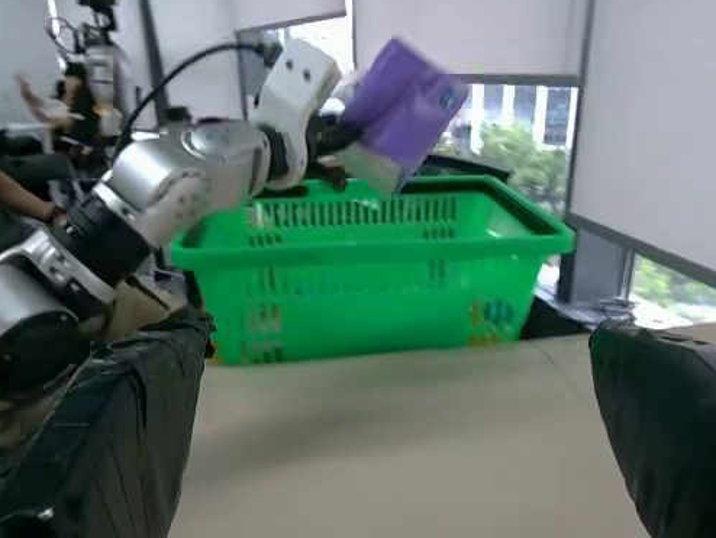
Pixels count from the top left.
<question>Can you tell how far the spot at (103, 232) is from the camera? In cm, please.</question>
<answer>35.0</answer>
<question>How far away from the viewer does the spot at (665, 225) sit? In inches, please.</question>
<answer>38.0</answer>
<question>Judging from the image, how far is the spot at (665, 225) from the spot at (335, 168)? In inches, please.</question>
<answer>27.0</answer>
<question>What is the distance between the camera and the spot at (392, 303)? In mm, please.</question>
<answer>567</answer>
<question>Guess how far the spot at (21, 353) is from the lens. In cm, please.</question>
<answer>32.2</answer>
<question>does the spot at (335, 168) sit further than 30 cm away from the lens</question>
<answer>yes</answer>
